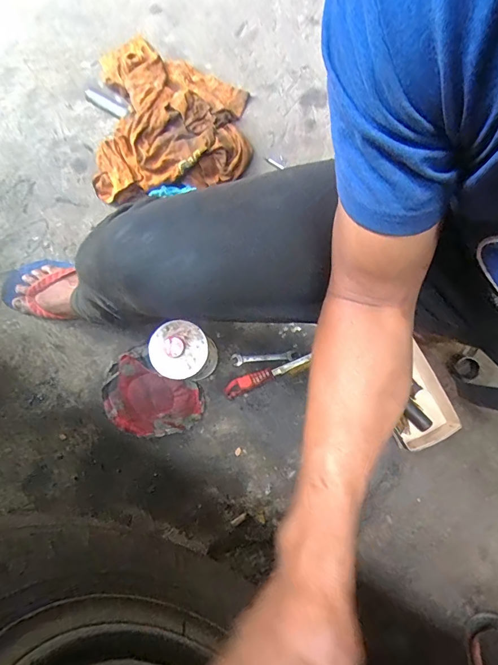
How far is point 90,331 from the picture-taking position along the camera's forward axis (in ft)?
2.504

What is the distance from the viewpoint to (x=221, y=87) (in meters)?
0.836

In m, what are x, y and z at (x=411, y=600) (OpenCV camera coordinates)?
(0.278, 0.459, 0.680)

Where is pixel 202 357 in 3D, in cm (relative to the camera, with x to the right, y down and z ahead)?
(-6.9, 3.7, 58.4)

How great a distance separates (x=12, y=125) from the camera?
80.8 cm

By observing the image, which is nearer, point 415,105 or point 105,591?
point 415,105

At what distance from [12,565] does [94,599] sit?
0.103 meters

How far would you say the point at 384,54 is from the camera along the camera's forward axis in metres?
0.199

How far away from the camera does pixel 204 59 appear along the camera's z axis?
0.843m

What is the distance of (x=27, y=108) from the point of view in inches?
31.12

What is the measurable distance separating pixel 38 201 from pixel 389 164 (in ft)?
2.530

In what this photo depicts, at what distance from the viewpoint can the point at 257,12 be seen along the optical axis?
0.849 m

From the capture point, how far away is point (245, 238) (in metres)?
0.325

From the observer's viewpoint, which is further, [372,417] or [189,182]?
[189,182]

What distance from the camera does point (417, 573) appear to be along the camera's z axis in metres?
0.688

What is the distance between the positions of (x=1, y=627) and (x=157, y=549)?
23.4cm

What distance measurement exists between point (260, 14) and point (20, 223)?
0.669 meters

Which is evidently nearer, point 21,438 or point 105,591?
point 105,591

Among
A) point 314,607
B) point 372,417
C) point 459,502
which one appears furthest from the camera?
point 459,502

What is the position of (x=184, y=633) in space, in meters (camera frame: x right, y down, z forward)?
(-0.078, 0.368, 0.485)

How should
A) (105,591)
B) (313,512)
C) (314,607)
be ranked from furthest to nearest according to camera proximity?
(105,591) → (313,512) → (314,607)

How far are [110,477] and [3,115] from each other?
0.757 metres

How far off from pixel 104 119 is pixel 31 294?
1.298 ft
